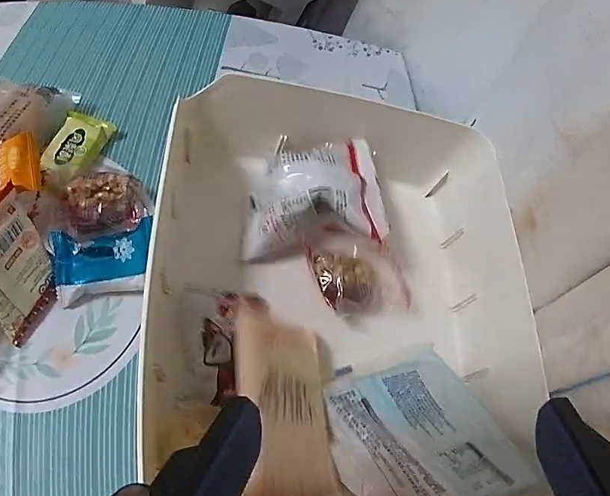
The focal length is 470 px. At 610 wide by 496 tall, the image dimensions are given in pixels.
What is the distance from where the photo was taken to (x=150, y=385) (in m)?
0.22

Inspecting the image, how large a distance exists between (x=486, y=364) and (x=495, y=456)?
0.10m

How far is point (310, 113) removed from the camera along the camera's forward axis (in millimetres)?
345

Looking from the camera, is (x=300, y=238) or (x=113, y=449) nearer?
(x=113, y=449)

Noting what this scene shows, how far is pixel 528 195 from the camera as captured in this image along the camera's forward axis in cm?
30.1

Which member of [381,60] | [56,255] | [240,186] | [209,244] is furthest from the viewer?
[381,60]

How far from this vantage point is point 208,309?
310 mm

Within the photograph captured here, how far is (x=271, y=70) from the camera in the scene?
0.45m

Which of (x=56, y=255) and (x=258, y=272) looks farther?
(x=258, y=272)

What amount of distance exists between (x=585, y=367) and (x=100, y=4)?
0.57m

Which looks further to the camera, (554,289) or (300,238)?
(300,238)

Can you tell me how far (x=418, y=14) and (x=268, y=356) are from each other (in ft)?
1.34

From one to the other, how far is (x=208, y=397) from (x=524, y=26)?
38.7cm

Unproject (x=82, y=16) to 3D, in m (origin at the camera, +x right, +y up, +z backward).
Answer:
(-0.253, 0.251, -0.421)

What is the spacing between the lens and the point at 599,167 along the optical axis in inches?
8.93

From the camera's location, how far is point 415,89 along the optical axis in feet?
1.69

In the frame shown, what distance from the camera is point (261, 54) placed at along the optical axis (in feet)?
1.50

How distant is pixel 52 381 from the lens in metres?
0.27

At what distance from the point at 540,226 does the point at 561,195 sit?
2.9 cm

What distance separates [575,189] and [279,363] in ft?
0.70

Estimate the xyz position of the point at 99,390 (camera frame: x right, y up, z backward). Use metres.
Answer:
(-0.140, -0.089, -0.276)

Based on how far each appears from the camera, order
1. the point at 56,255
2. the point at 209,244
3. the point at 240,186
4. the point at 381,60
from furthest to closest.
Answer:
the point at 381,60 → the point at 240,186 → the point at 209,244 → the point at 56,255

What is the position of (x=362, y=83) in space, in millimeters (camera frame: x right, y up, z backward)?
(57, 179, -481)
